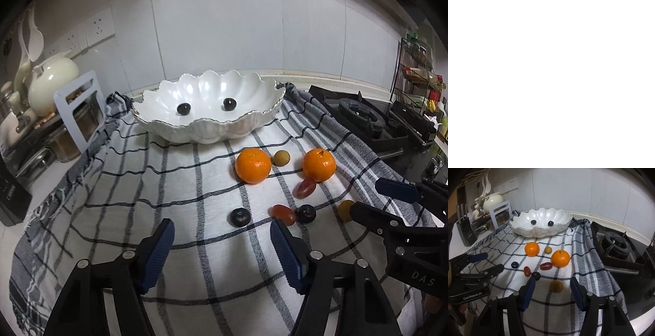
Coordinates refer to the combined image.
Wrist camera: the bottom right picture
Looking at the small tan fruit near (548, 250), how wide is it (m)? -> Somewhere near 0.024 metres.
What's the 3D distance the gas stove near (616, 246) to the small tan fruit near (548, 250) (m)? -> The distance is about 0.210 metres.
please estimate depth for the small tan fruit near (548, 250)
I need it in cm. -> The small tan fruit near (548, 250) sits about 23.2 centimetres away.
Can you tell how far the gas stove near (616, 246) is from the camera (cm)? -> 18.2 centimetres from the camera.
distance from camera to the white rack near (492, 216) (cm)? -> The camera is 31.2 centimetres from the white rack near (492, 216).
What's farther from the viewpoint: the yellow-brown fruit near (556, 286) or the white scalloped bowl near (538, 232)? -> The white scalloped bowl sits farther back.
